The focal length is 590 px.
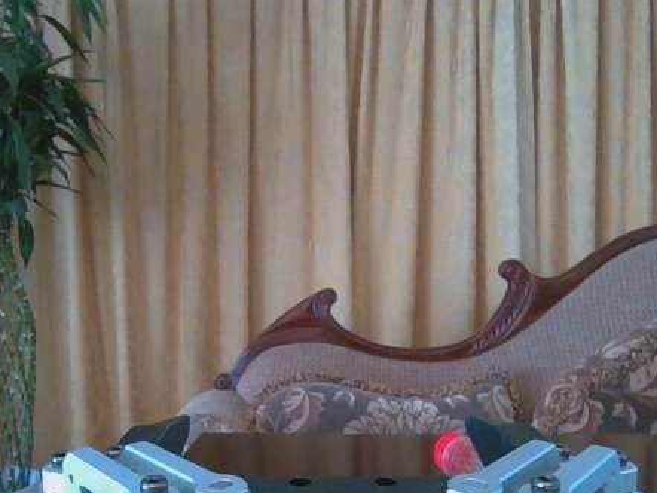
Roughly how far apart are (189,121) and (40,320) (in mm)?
1005

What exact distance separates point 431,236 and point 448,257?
103mm

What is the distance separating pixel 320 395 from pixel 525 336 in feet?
2.175

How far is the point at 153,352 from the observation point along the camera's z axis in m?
2.315

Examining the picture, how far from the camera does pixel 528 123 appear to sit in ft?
7.572

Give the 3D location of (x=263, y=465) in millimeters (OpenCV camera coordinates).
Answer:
(-58, 197, 510)

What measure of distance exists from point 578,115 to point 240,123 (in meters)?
1.300

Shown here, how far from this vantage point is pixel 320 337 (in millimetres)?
1746

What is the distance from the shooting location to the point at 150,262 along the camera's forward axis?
2.318 metres

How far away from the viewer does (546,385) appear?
1.589 metres

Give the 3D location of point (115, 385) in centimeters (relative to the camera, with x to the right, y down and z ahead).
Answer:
(-85.5, 55.7, 227.5)

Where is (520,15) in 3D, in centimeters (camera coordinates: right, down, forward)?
(72.2, -86.8, 230.9)

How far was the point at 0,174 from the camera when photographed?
5.355 ft

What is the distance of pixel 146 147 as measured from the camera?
7.632 feet

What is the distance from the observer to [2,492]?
163.4 cm

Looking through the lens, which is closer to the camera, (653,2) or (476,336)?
(476,336)

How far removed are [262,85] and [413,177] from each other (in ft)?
2.275

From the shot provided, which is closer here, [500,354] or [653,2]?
[500,354]

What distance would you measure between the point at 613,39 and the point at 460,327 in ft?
4.082

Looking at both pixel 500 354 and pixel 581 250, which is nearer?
pixel 500 354

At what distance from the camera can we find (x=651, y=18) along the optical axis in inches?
92.30
